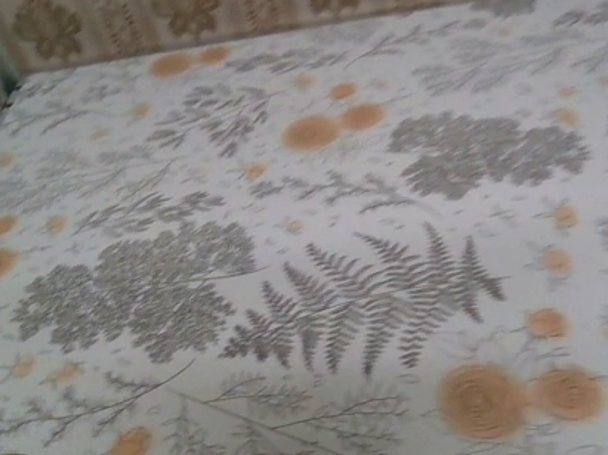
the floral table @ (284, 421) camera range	0.281 m
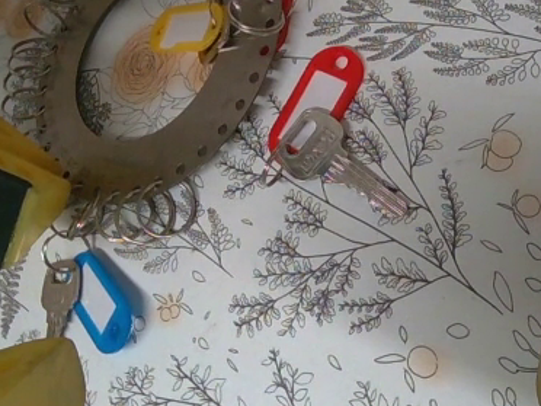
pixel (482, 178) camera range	0.171 m
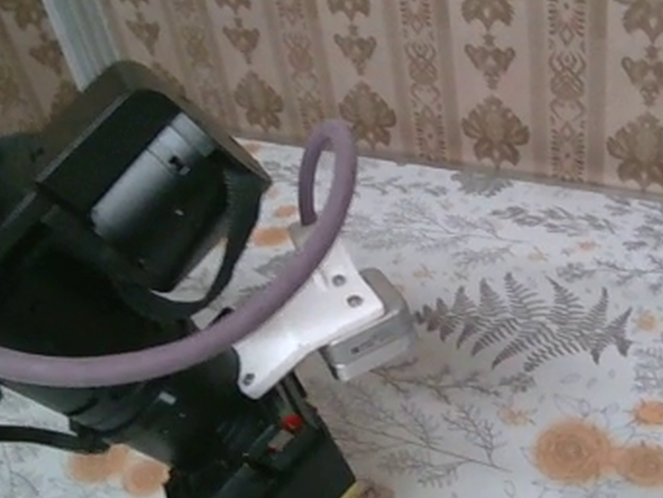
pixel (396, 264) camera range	0.599 m
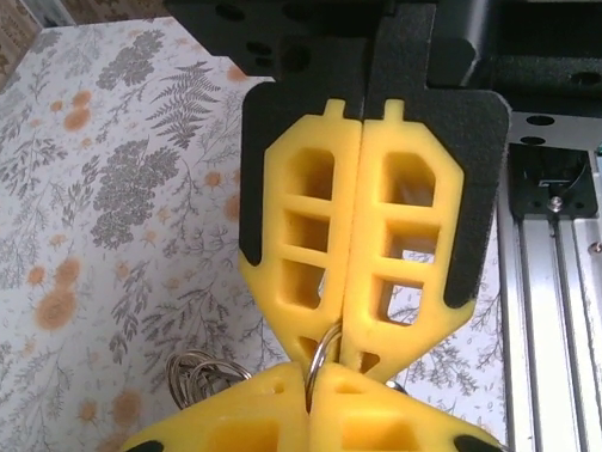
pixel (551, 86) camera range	0.110 m
